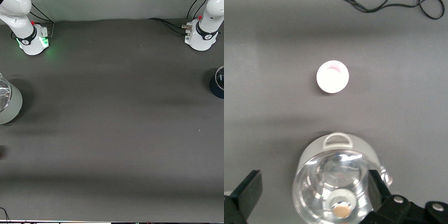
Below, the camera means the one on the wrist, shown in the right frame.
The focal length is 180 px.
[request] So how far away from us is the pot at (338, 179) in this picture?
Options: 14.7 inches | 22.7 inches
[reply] 22.7 inches
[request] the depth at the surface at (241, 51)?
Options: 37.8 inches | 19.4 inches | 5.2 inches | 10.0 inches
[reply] 19.4 inches
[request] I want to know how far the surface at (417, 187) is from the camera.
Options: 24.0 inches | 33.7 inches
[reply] 24.0 inches
